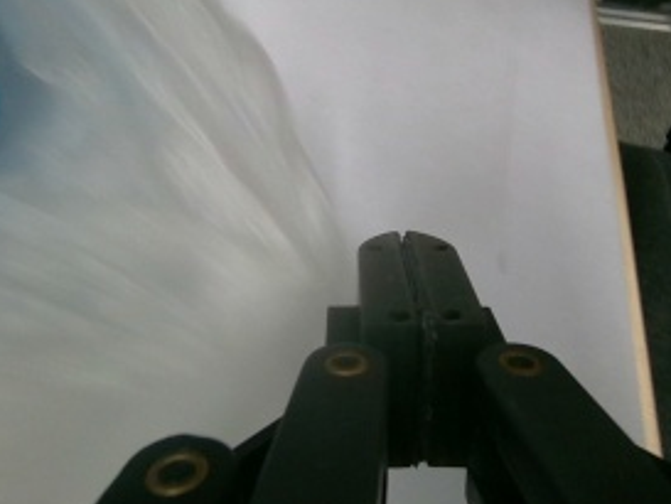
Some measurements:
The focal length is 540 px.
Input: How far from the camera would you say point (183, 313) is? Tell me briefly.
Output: That's 14.1 cm.
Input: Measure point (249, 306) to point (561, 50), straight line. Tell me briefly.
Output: It comes to 14.5 cm.
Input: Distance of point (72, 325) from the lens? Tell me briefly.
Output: Looks like 13.8 cm.
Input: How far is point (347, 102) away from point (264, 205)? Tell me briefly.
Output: Straight line: 4.7 cm.
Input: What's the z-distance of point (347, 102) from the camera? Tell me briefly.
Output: 17.4 cm or so.
